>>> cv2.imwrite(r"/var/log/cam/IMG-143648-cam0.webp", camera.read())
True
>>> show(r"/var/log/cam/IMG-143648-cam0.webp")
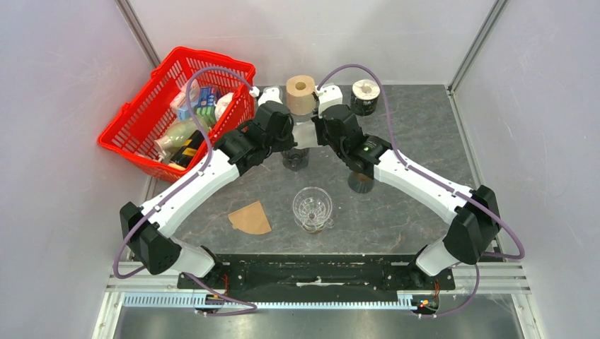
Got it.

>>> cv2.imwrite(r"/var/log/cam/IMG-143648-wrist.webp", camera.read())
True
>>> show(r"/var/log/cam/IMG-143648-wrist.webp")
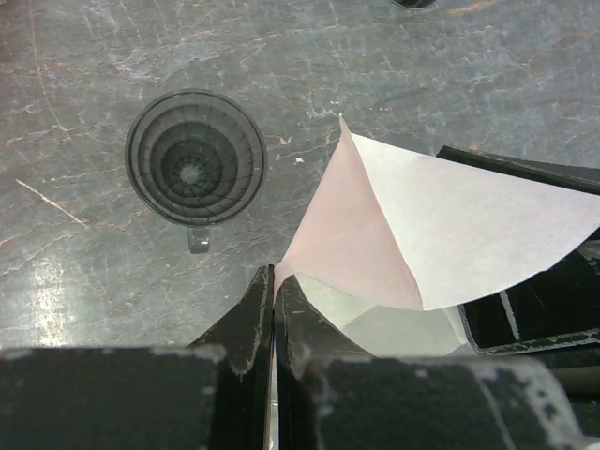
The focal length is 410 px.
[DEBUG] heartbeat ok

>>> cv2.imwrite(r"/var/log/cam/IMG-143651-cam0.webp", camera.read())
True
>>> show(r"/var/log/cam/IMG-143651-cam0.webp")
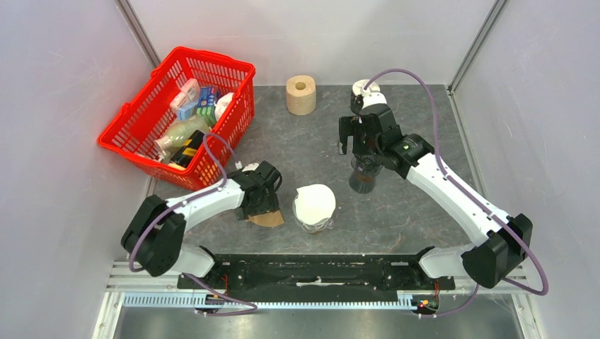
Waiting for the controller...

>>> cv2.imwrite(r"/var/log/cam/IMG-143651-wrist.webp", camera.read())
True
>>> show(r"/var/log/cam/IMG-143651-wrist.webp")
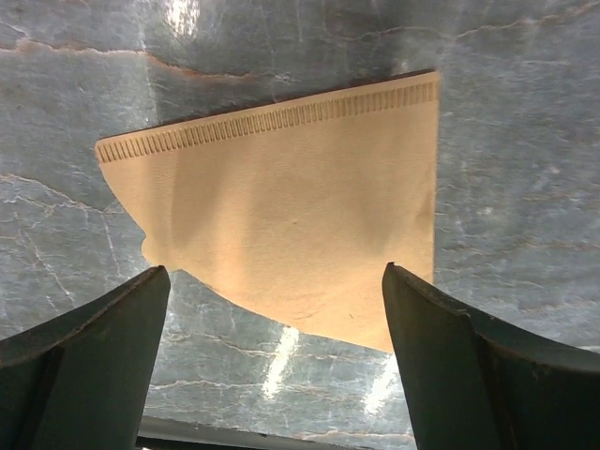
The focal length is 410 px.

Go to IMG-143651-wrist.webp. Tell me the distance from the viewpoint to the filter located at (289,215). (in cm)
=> 15.1 centimeters
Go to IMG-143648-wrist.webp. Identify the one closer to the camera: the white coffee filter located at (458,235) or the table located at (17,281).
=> the white coffee filter
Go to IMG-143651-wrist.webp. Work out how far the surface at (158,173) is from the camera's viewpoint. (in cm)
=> 14.0 centimeters
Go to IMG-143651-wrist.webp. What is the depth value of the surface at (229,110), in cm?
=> 13.0 centimeters
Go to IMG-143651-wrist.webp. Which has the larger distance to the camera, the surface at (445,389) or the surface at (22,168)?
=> the surface at (22,168)
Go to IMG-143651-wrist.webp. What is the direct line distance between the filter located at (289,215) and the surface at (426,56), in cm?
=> 6.9 centimeters
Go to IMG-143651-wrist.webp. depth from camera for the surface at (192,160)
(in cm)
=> 13.8 centimeters
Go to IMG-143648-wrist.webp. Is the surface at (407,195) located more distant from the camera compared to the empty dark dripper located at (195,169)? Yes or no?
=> no
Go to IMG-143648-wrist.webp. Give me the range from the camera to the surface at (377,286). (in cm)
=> 14.0 centimeters
